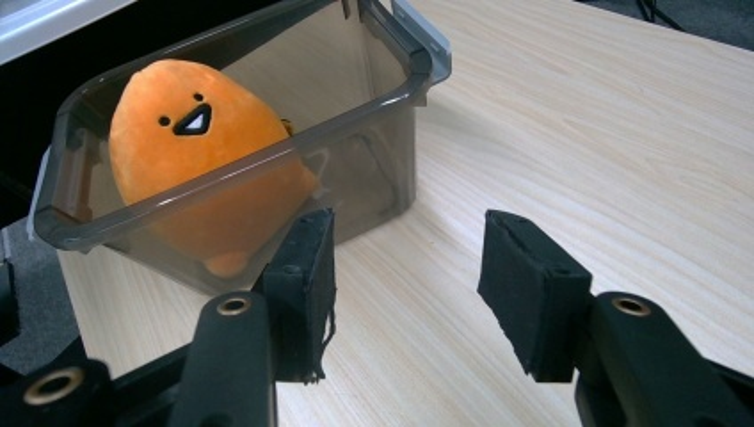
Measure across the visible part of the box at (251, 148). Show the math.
Actual size ≈ 25.1 cm
Edges: (39, 234), (449, 69)
Apparent size = √((449 - 39)² + (234 - 69)²) = 442 px
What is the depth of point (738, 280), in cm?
24.2
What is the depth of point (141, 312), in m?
0.310
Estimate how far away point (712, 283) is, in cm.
24.4
